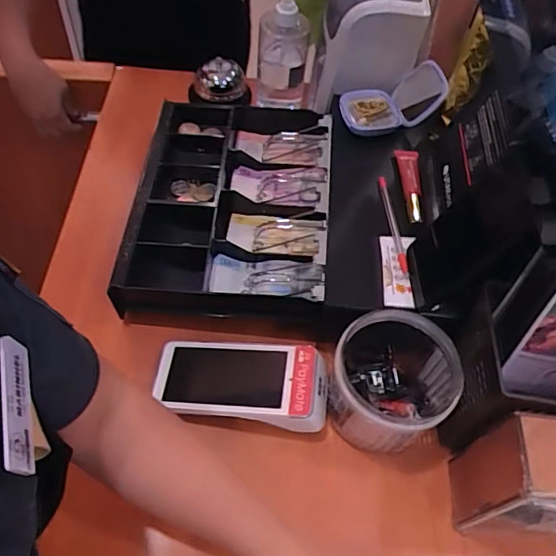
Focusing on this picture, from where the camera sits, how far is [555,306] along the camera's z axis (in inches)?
15.49

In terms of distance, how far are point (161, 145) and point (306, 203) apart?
0.202 m

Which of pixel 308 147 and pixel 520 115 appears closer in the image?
pixel 308 147

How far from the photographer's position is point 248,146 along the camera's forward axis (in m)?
0.716

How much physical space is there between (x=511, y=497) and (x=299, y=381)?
204 millimetres

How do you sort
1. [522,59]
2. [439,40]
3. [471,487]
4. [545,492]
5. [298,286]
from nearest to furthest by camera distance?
[545,492] → [471,487] → [298,286] → [522,59] → [439,40]

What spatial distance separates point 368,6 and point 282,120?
0.562ft

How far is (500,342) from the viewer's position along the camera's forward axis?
1.498 feet

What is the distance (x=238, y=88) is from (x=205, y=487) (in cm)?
57.9

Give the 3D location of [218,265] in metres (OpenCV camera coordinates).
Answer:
(-0.068, -0.015, 0.595)

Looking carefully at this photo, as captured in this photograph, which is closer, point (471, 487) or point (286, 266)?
point (471, 487)

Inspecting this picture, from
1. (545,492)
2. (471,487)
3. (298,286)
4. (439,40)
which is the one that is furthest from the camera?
(439,40)

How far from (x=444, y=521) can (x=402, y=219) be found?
30.9cm

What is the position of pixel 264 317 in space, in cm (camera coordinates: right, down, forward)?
(-1.5, 4.3, 56.3)

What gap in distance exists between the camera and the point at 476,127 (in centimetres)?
50.5

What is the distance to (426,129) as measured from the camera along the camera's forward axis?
663 mm

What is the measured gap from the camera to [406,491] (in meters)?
0.509

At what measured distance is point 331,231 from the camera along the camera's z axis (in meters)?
0.588

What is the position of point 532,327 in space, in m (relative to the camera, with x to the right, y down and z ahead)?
(0.203, 0.039, 0.412)

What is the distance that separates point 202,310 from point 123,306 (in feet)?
0.282

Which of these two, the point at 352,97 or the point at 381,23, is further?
the point at 352,97

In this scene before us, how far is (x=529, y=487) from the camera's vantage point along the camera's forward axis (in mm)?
377

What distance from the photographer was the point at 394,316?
1.641ft
